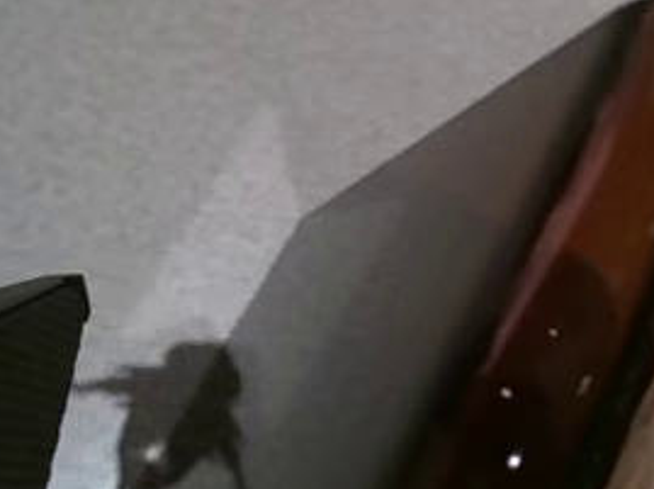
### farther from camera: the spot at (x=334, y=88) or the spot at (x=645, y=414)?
The spot at (x=334, y=88).

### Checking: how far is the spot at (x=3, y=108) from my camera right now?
59.1 cm.

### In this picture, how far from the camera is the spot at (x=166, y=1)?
62.6 cm.

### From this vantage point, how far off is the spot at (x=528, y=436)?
21.8 cm.

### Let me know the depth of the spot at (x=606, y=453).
21.7 cm.

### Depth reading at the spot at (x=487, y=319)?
23.8 cm.

